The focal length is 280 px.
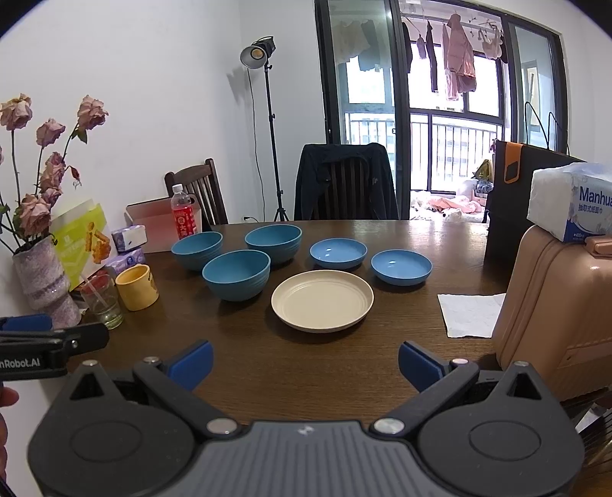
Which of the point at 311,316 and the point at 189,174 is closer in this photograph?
the point at 311,316

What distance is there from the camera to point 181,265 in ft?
2.597

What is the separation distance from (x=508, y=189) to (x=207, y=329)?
2.478 ft

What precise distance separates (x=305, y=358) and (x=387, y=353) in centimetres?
13.5

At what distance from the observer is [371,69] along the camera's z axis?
263.5 cm

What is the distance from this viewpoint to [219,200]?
4.938ft

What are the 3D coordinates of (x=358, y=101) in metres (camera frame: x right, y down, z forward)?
(0.593, -2.035, 2.857)

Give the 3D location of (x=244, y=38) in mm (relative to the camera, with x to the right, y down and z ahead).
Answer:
(-496, -1835, 1603)

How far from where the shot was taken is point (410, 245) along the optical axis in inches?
30.95

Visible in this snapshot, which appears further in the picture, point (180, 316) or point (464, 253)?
point (464, 253)

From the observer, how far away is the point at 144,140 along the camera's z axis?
912 mm

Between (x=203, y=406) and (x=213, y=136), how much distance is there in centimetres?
173.8

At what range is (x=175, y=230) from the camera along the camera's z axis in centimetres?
88.6

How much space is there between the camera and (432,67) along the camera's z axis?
8.145 feet

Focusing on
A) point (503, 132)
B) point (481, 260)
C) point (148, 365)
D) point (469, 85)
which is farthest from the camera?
point (503, 132)

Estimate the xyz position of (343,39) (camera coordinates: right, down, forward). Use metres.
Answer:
(0.388, -2.560, 2.286)

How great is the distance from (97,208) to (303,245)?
25.23 inches

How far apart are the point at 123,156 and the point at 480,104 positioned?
4.284 metres

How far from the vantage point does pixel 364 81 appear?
273.4 centimetres

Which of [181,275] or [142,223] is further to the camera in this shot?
[142,223]

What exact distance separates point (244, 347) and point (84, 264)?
561 millimetres

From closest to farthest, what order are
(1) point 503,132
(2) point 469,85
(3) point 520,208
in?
(3) point 520,208, (2) point 469,85, (1) point 503,132

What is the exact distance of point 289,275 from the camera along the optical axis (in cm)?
69.3
